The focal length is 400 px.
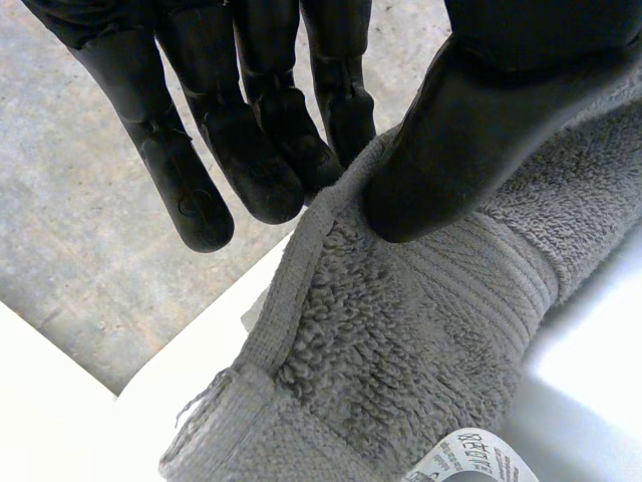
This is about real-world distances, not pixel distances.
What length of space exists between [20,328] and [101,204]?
184 mm

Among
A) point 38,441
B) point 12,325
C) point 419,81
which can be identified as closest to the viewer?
point 38,441

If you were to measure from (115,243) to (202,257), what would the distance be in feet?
0.381

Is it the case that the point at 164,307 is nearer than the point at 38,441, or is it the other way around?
the point at 38,441

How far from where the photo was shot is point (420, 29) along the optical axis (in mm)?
648

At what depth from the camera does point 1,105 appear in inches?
19.02

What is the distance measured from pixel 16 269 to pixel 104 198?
14.2 centimetres

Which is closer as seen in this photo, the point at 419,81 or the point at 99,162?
the point at 99,162

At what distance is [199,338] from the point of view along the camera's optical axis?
1.617ft

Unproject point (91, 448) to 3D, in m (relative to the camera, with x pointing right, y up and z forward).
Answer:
(-0.247, -0.219, 0.419)

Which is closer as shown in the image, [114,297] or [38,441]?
[38,441]

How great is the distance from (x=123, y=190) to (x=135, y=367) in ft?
0.823

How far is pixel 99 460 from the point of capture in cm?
38.2

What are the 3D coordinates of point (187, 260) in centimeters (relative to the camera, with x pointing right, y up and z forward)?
(-19.5, -2.3, 57.0)

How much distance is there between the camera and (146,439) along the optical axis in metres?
0.358

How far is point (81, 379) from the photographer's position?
1.671 ft

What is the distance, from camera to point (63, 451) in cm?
39.3

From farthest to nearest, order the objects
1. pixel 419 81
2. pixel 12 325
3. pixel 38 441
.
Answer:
pixel 419 81 → pixel 12 325 → pixel 38 441

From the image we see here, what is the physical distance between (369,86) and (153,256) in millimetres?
421

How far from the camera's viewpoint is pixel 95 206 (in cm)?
52.6

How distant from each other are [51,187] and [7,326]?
18.1 centimetres

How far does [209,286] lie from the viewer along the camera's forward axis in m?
0.583

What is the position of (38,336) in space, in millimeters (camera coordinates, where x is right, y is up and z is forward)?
(-371, -121, 511)
